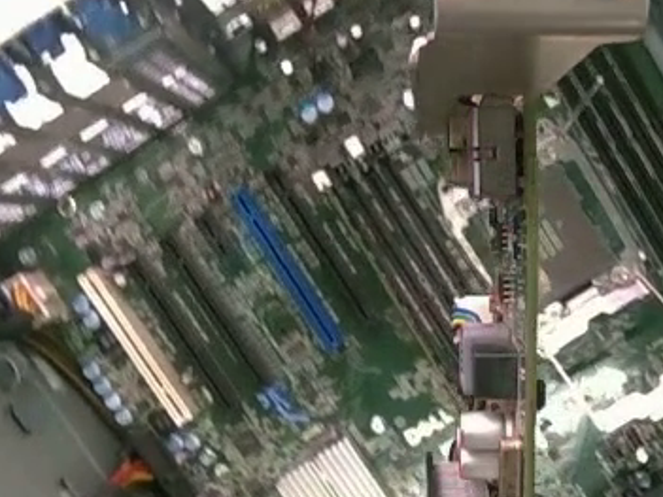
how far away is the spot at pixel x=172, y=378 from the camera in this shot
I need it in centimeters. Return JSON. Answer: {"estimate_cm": 37.4}
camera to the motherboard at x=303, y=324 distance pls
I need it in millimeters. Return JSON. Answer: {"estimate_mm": 376}
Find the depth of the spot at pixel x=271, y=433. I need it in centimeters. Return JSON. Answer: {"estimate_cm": 37.9}
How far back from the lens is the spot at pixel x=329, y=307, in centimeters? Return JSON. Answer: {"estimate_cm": 37.4}
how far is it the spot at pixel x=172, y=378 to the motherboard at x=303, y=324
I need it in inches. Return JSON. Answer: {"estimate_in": 2.7}
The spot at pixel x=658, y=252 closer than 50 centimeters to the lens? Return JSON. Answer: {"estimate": true}
